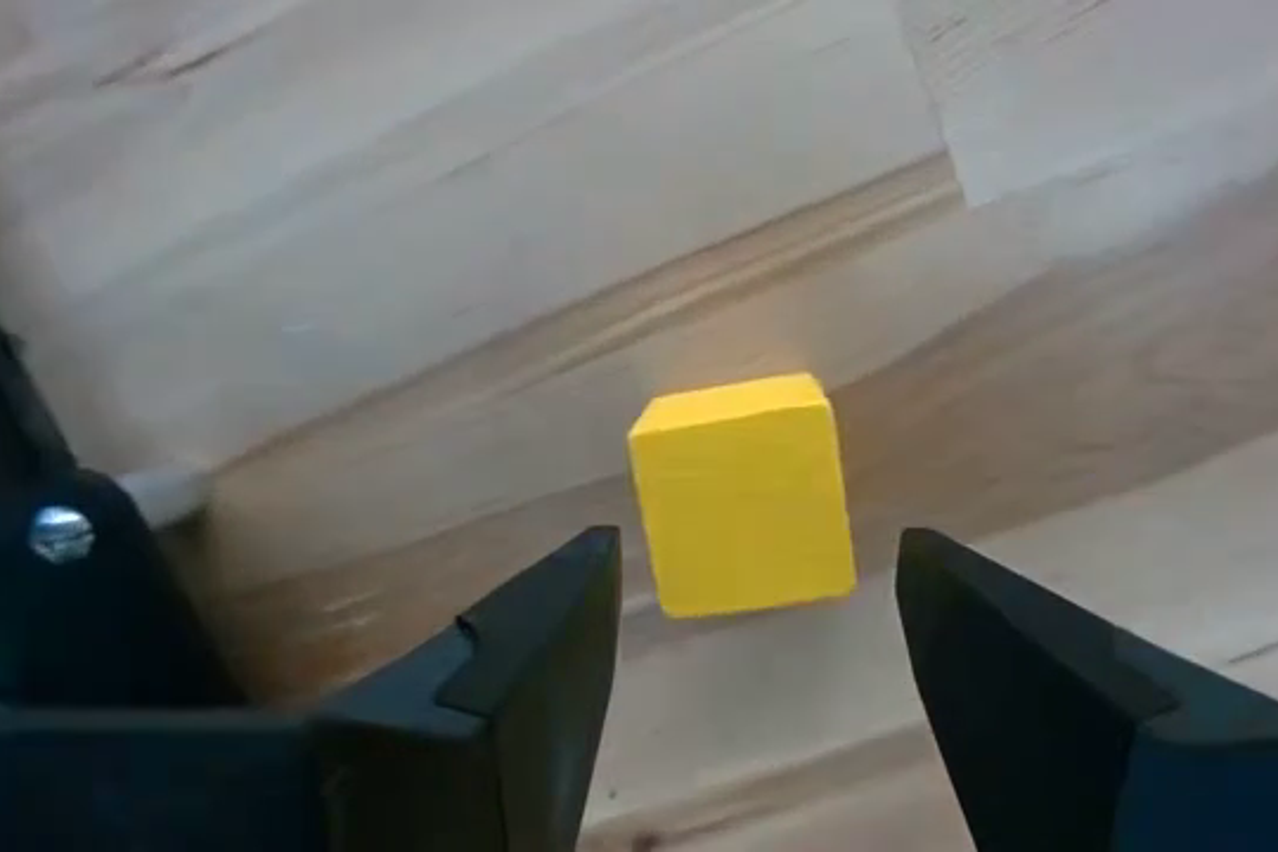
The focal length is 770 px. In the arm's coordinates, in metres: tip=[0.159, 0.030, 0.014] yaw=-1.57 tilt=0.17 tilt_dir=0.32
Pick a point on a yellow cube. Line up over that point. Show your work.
Yellow cube: pixel (741, 495)
Going straight down, the gripper lands at: (773, 566)
Error right in the image ≈ -0.005 m
Error up in the image ≈ 0.010 m
Image right, in the arm's axes = (cos(yaw), sin(yaw)) = (cos(-1.57), sin(-1.57)) = (0.001, -1.000)
Image up, in the arm's axes = (-sin(yaw), cos(yaw)) = (1.000, 0.001)
Move = error right * image right + error up * image up = -0.005 * (0.001, -1.000) + 0.010 * (1.000, 0.001) = (0.010, 0.005) m
New position = tip + move = (0.159, 0.030) + (0.010, 0.005) = (0.169, 0.035) m
Length of the move = sqrt(0.010^2 + 0.005^2) = 0.011 m
Lined up before moving (within 0.02 m)? 0.011 < 0.02, so yes
